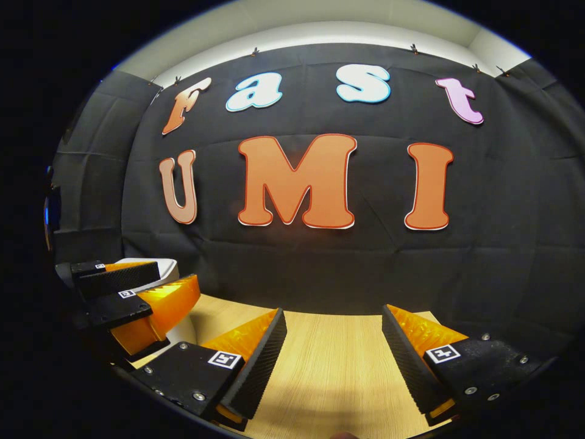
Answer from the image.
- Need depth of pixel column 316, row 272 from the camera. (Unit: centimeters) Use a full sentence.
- The range from the camera to pixel column 316, row 272 is 57.3 centimeters.
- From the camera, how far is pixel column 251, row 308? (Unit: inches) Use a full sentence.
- In this image, the depth of pixel column 251, row 308 is roughly 26.0 inches.
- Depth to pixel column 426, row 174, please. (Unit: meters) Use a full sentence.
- Pixel column 426, row 174 appears at a camera distance of 0.450 meters.
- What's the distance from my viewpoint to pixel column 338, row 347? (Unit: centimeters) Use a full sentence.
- Pixel column 338, row 347 lies at roughly 41.7 centimeters from the camera.
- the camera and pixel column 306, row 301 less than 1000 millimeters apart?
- yes
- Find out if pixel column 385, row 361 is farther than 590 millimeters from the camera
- no
